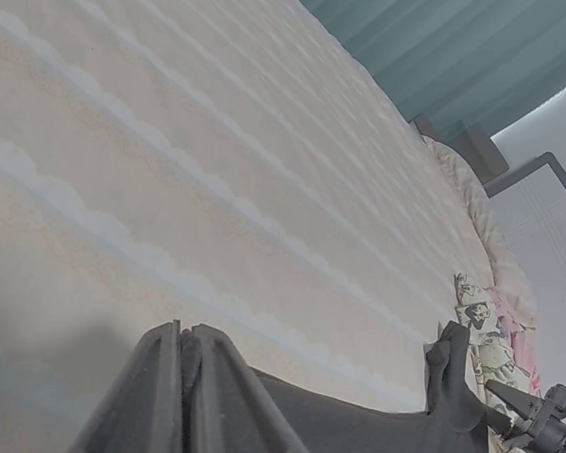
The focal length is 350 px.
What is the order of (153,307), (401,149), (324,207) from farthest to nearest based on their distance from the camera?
(401,149), (324,207), (153,307)

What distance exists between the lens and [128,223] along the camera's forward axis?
16.7 centimetres

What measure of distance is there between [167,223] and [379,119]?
0.765 metres

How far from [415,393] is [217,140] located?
12.63 inches

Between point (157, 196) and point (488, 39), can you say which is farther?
point (488, 39)

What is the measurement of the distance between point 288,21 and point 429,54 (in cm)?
106.7

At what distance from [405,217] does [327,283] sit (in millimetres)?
345

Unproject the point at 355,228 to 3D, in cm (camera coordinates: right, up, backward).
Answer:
(8.0, -0.3, -40.1)

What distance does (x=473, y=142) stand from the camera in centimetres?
172.4

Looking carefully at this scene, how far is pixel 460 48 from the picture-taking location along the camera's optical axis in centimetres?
142.2

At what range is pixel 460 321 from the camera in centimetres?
60.4

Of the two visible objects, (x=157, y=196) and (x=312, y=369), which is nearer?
(x=157, y=196)

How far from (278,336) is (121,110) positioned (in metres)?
0.175

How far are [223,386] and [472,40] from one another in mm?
1790

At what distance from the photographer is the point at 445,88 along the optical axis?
1.592m

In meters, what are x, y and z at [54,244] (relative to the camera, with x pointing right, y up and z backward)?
(-0.096, -0.012, -0.131)

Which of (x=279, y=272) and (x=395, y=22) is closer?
(x=279, y=272)

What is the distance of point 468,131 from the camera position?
5.845ft

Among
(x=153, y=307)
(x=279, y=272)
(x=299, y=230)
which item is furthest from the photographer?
(x=299, y=230)

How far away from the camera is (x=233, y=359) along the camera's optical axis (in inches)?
3.31

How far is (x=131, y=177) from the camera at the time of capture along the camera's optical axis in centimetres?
18.0

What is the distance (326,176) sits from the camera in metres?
0.401

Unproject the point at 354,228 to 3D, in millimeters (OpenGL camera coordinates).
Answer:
(79, -3, -400)
